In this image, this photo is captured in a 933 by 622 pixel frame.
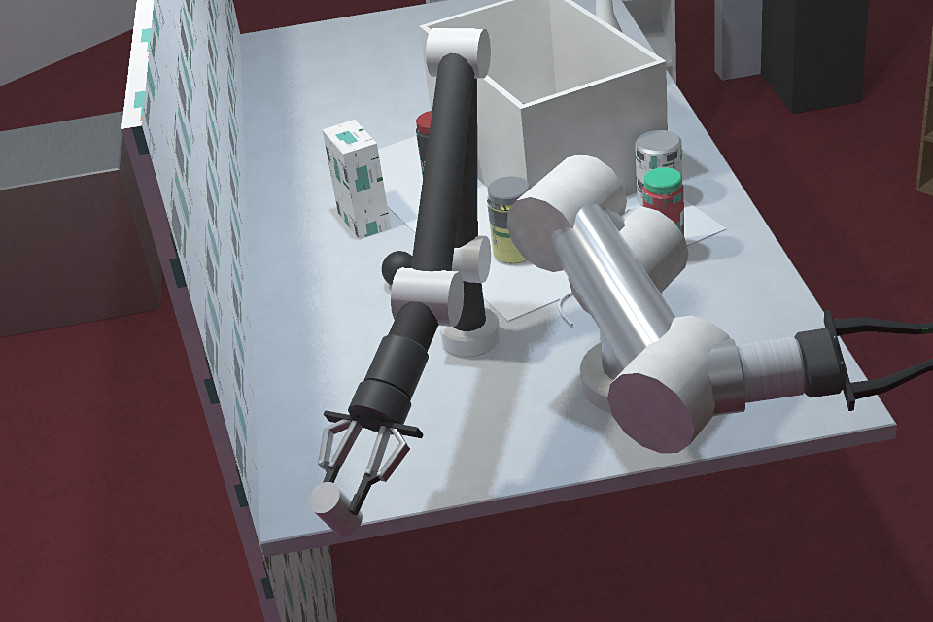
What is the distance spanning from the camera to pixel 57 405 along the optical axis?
337.4 cm

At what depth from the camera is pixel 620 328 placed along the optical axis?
154.2 centimetres

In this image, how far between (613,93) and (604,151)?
0.10m

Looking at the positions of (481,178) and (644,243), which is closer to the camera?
(644,243)

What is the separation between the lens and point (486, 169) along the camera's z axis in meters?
2.26

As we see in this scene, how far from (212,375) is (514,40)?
3.731 ft

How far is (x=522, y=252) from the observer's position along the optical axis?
1733 mm

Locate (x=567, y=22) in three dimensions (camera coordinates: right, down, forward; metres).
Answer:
(0.178, -0.509, 2.364)

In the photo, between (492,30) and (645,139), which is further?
(492,30)

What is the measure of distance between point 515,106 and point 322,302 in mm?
424

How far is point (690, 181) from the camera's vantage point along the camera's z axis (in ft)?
7.34

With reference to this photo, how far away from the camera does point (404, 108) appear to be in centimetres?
256.3

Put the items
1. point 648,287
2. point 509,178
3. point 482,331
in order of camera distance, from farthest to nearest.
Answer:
point 509,178, point 482,331, point 648,287

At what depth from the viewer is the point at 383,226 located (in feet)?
7.25

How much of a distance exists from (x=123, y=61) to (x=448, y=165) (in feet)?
12.09

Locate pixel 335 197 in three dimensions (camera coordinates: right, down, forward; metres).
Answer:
(-0.220, -0.190, 2.252)

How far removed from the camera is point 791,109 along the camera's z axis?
416.0cm

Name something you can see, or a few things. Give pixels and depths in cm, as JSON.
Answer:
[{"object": "cylinder", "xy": [334, 508], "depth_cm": 144.3}]
